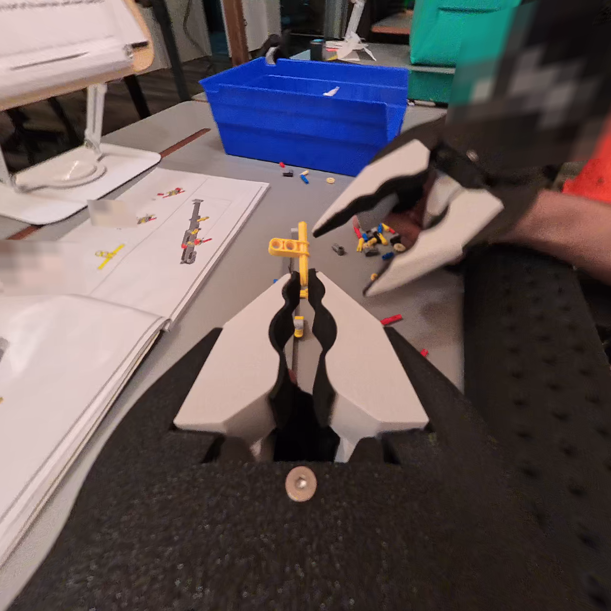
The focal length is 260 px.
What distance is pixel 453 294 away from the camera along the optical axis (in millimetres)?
259

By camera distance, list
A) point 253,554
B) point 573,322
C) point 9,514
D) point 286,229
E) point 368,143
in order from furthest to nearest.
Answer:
point 368,143 > point 286,229 > point 573,322 > point 9,514 > point 253,554

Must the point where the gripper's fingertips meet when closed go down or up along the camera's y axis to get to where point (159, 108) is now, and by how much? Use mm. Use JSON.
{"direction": "up", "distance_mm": 2044}

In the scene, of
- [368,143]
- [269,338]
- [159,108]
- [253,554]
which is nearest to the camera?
[253,554]

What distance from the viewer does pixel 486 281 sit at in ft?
0.808

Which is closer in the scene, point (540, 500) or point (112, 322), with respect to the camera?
point (540, 500)

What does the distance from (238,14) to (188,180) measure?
442.2 cm

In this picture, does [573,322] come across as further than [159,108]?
No

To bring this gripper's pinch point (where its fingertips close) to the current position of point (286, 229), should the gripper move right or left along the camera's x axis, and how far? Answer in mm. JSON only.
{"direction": "left", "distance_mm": 24}

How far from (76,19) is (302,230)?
0.418 meters

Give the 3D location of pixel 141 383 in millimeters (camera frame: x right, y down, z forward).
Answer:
(-128, 61, 200)

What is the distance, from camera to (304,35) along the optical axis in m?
4.709

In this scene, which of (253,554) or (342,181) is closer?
(253,554)

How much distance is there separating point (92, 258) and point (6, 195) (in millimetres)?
230

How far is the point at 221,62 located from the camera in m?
3.983

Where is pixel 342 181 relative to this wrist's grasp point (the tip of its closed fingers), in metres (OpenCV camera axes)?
(0.058, -0.180, 0.250)

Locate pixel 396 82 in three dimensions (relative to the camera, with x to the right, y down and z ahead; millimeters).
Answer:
(163, -397, 456)

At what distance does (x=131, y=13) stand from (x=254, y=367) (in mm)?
538

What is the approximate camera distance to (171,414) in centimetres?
6.6

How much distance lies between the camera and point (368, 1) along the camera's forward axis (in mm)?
2570

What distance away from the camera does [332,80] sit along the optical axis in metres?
0.484

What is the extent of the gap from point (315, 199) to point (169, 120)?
45.4 centimetres

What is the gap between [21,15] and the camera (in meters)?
0.260

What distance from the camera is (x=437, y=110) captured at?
62.7 centimetres

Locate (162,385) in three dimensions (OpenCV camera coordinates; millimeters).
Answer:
(-41, 23, 74)

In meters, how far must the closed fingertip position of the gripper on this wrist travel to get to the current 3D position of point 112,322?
0.180

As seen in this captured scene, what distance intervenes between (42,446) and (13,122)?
265.7 cm
